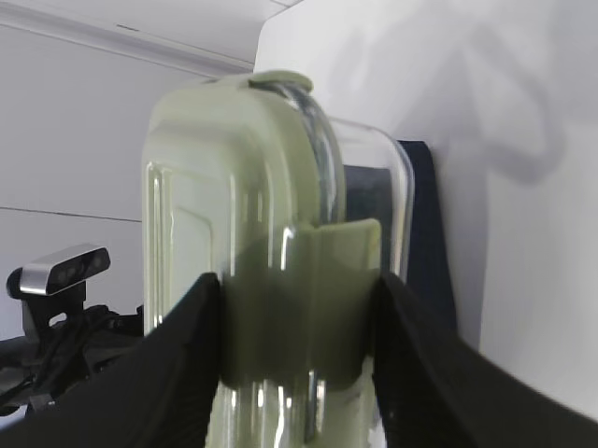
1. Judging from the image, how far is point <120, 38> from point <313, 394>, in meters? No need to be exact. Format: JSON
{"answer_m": 1.03}
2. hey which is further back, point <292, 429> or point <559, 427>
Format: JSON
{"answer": "point <292, 429>"}
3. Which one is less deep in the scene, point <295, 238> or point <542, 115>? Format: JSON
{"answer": "point <295, 238>"}
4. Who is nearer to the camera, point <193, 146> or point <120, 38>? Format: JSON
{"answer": "point <193, 146>"}
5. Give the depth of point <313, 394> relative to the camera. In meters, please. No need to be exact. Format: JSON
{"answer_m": 0.10}
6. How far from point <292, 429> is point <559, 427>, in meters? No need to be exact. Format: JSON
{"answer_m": 0.06}
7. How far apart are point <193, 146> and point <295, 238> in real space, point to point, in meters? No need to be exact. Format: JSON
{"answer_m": 0.04}
